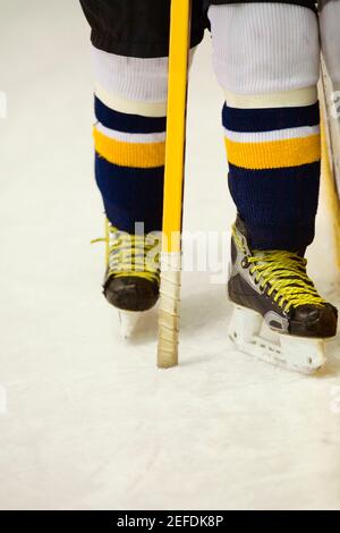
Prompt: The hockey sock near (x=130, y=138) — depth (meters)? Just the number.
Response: 2.51

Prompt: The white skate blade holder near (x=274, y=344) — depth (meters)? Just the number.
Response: 2.44

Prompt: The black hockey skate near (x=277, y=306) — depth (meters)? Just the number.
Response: 2.40

